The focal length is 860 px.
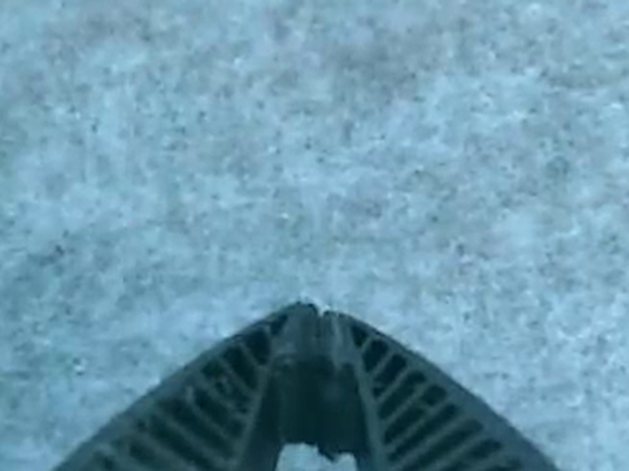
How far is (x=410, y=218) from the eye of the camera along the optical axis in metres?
0.14

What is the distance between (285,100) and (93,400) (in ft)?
0.18

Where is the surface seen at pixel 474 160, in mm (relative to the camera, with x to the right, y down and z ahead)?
(25, -12, 136)

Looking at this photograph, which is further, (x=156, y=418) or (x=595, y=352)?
(x=595, y=352)

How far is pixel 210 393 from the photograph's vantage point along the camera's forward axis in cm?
10.7

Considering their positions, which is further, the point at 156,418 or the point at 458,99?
the point at 458,99

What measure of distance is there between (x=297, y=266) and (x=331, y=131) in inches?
0.87

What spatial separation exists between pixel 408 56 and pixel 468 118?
0.046 ft

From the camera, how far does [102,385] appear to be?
0.14 metres

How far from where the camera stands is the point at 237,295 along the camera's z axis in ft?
0.45

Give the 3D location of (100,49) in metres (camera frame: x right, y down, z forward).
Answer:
(-0.035, -0.031, 0.143)

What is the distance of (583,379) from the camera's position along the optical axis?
132 mm

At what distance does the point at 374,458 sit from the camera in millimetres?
98

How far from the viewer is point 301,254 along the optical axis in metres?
0.14

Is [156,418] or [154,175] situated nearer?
[156,418]

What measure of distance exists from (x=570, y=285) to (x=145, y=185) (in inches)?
2.71

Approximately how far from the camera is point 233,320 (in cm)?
13.8

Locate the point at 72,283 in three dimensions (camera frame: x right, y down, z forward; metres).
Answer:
(-0.038, 0.007, 0.141)

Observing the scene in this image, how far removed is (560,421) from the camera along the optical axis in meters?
0.13
